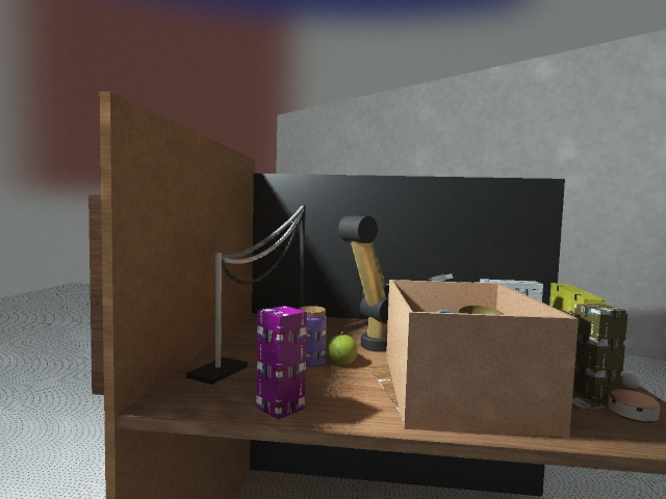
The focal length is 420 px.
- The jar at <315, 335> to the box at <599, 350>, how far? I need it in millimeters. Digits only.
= 642
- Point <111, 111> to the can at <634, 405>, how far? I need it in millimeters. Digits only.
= 1138
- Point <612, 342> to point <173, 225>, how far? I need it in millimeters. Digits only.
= 1021
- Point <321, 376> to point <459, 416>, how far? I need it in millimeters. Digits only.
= 361
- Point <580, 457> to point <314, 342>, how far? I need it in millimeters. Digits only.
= 602
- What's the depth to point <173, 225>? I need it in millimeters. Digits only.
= 995
